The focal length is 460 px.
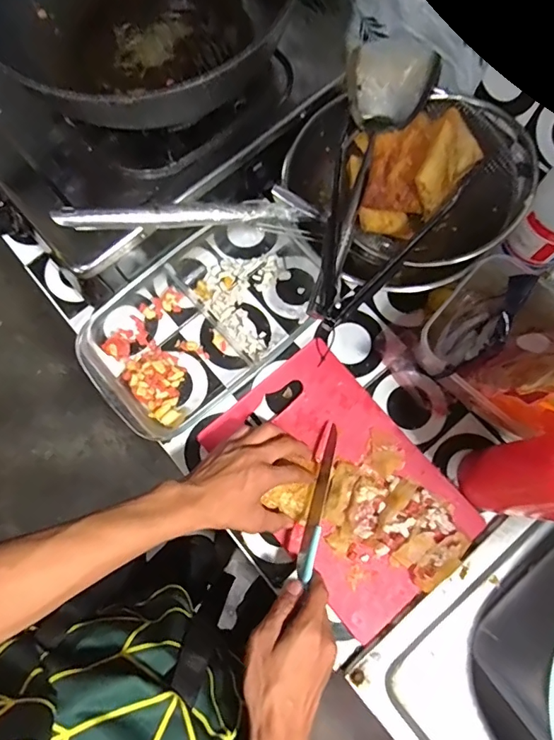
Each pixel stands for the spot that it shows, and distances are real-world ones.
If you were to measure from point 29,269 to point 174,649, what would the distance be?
476mm

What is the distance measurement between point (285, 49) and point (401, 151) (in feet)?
1.00

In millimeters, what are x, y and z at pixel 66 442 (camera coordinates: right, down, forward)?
(-597, 206, 1297)

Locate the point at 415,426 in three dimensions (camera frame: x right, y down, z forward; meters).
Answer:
(0.160, 0.065, 0.528)

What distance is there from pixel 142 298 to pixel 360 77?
0.35 meters

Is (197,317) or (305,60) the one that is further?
(305,60)

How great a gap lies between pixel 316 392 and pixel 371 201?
21.8cm

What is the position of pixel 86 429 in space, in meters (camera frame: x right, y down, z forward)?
(-0.545, 0.171, 1.308)

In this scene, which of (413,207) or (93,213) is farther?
(413,207)

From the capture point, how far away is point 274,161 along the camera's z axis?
20.80 inches

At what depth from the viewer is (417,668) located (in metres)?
0.46

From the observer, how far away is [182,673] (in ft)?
1.24

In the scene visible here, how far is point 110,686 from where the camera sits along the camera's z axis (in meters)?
0.34

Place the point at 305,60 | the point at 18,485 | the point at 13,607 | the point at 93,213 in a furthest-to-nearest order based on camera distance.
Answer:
1. the point at 18,485
2. the point at 305,60
3. the point at 93,213
4. the point at 13,607

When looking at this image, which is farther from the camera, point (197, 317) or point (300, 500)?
point (197, 317)

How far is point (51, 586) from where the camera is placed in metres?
0.34

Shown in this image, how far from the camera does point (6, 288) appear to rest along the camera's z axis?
4.521 ft

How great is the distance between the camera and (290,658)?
0.37m

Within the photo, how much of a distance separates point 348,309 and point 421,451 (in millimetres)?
194

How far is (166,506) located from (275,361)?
0.695 ft

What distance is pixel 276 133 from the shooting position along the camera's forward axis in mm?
498

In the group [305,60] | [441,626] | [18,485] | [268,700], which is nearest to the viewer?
[268,700]

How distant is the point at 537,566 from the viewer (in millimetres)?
555
